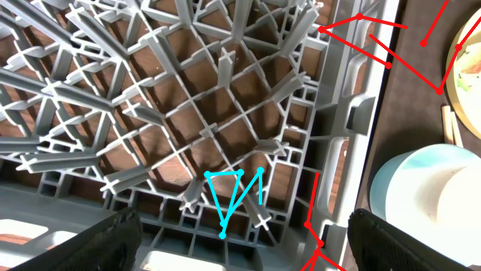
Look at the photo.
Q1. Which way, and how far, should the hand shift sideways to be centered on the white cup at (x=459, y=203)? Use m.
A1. 0.167 right

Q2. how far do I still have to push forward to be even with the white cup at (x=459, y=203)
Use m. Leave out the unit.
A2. 0.073

